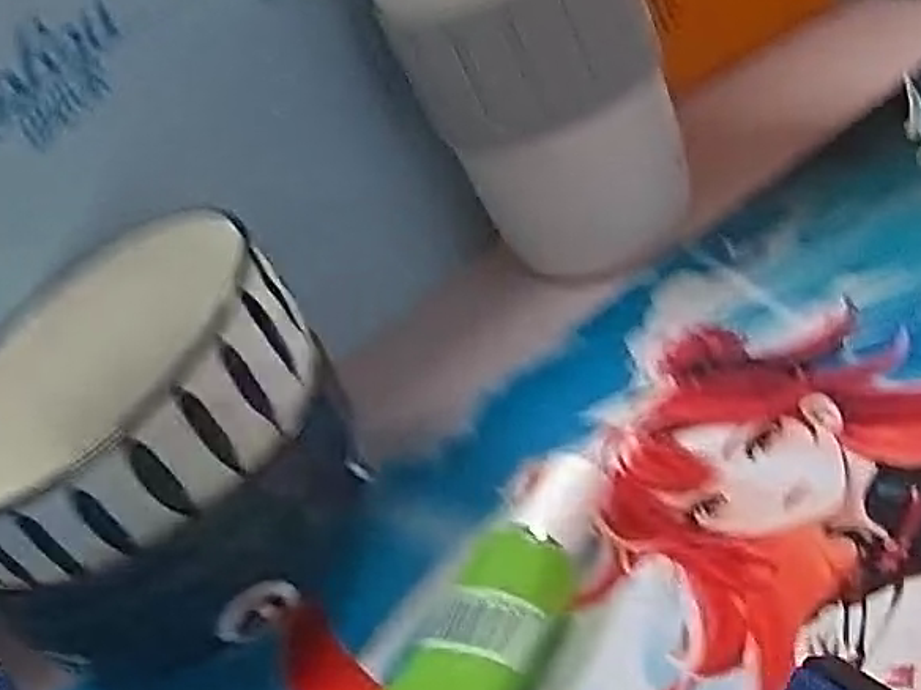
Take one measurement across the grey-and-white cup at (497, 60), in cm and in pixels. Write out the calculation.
Real size ≈ 7.7 cm
Edge pixels: (414, 93), (648, 2)
Size in the image = √((648 − 414)² + (93 − 2)²) = 251 px
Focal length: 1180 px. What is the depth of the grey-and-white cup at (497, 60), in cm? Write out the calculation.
Depth = focal length × real size ÷ size in the image = 1180 × 7.7 ÷ 251 = 36.2 cm
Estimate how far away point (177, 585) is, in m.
0.27
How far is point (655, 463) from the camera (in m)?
0.29
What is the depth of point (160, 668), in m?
0.28
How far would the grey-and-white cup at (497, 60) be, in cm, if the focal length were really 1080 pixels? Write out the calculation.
Depth = focal length × real size ÷ size in the image = 1080 × 7.7 ÷ 251 = 33.1 cm
